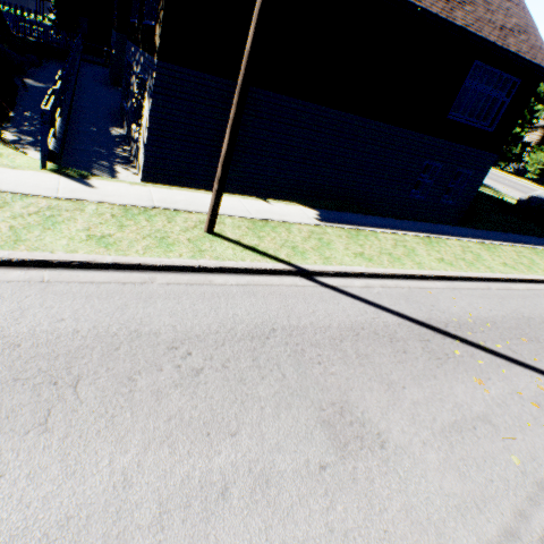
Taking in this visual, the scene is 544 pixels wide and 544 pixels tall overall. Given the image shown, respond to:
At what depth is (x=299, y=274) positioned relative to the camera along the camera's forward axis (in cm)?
676

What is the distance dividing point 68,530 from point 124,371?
4.80 feet

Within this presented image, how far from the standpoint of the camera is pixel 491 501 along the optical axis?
12.7ft

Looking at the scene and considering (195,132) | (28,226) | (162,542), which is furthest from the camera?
(195,132)

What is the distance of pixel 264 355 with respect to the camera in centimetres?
463

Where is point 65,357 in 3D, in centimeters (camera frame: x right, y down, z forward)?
(-215, 88, 366)

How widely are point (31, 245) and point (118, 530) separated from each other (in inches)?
154

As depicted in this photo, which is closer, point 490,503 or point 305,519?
point 305,519

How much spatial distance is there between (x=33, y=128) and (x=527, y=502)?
52.4 ft

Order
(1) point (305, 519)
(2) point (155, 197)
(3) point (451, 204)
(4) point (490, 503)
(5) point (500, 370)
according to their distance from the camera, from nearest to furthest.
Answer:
1. (1) point (305, 519)
2. (4) point (490, 503)
3. (5) point (500, 370)
4. (2) point (155, 197)
5. (3) point (451, 204)

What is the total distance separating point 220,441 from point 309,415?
1.08 metres

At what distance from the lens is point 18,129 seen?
11861 millimetres

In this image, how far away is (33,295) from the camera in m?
4.25

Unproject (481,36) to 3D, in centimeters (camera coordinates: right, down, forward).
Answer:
(721, -819, 1270)

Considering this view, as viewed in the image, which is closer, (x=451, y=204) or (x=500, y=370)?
(x=500, y=370)

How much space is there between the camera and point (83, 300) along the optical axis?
444 centimetres

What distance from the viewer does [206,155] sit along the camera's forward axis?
37.4 feet

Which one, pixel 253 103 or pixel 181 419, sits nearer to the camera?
pixel 181 419

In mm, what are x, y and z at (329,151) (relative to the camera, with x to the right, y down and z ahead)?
(2034, -4414, 13133)

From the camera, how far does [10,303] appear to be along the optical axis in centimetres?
403

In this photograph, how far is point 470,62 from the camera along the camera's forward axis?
1344 centimetres

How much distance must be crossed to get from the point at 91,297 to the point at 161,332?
106 centimetres

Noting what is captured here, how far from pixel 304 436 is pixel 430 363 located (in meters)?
2.72
